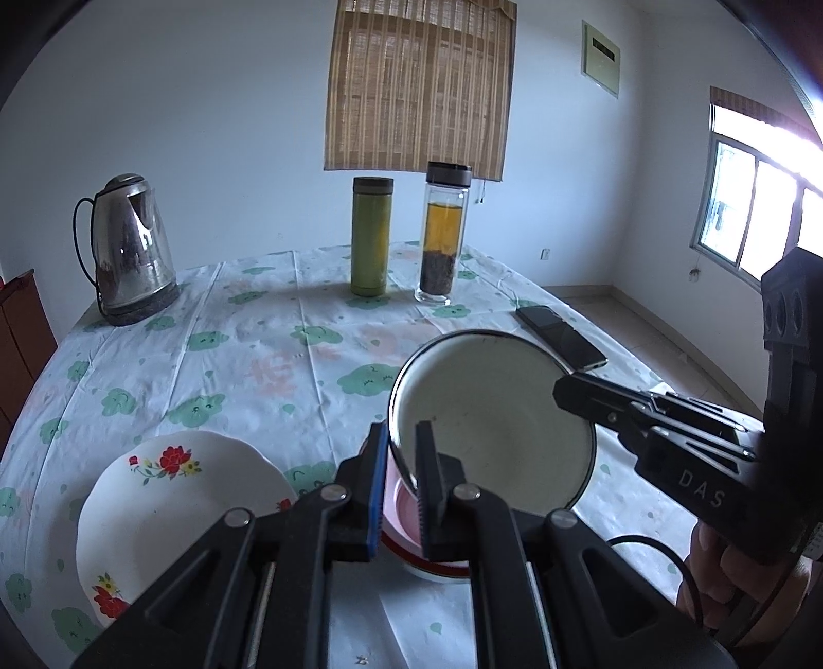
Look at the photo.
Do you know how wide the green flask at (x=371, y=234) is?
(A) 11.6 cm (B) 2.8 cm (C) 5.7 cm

(C)

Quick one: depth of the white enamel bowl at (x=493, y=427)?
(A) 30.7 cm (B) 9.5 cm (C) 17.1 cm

(C)

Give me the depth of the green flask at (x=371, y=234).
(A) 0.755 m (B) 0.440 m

(B)

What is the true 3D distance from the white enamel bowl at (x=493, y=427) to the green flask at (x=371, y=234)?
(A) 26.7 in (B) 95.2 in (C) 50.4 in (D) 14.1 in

(D)

